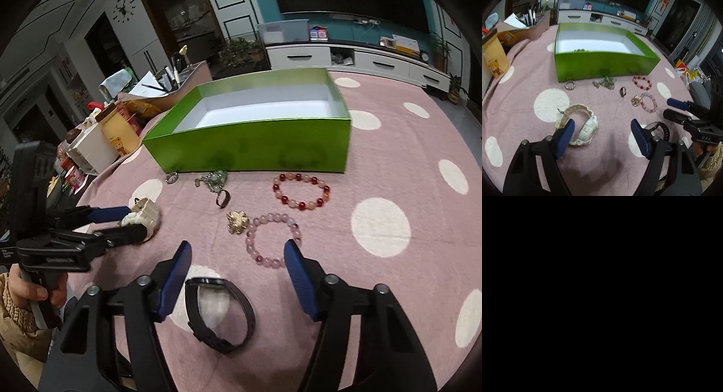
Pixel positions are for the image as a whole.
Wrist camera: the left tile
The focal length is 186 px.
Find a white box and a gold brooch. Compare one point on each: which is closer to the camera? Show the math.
White box: pixel (89, 150), depth ~ 35.6 cm
Gold brooch: pixel (237, 221), depth ~ 18.7 cm
Depths: 18.7 < 35.6
Answer: gold brooch
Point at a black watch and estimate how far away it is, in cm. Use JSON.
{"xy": [219, 313], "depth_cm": 14.3}
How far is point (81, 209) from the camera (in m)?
0.17
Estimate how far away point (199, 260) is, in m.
0.18
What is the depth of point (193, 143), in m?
0.22
